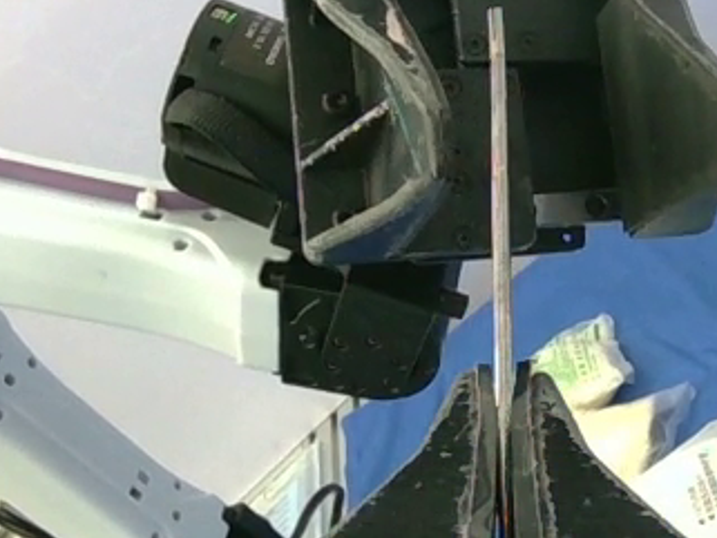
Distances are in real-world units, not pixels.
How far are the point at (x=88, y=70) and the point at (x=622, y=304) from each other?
44.7 centimetres
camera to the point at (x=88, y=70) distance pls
78.9 centimetres
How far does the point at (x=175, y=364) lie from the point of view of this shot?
90.9 centimetres
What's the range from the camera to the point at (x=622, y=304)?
65.3 centimetres
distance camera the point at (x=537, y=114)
26.1 centimetres
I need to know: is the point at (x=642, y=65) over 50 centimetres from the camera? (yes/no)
No
